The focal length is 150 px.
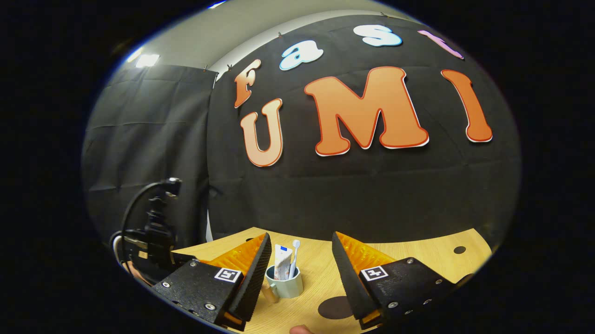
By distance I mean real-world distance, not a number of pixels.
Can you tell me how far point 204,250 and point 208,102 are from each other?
1.132m

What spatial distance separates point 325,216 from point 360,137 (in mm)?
326

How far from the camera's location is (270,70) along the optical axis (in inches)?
23.51

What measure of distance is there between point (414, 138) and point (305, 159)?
1.200ft

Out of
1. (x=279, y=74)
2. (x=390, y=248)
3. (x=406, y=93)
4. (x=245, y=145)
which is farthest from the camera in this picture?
(x=245, y=145)

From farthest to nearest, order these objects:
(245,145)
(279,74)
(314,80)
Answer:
(245,145), (279,74), (314,80)

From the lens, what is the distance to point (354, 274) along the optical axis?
0.219 ft

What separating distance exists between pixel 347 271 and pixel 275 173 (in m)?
0.553

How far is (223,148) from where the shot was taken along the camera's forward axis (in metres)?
0.800

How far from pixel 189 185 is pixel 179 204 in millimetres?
150

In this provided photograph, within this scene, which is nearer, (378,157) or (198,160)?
(378,157)

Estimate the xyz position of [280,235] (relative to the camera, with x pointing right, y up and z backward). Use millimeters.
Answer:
(-86, -332, -620)

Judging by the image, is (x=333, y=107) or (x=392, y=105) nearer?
(x=392, y=105)

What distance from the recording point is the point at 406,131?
31.3 cm

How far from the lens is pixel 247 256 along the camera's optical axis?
3.79 inches

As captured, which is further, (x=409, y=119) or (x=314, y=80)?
(x=314, y=80)

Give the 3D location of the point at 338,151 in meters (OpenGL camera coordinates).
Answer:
(0.121, 0.069, -0.447)

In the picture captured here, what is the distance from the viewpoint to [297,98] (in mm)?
511

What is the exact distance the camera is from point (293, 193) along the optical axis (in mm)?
571

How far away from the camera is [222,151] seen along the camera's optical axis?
0.800 meters

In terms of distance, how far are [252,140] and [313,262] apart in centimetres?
63.1

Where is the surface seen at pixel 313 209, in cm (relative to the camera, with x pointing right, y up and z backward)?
(5.1, -15.7, -52.8)

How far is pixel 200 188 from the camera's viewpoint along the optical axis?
2.518 feet
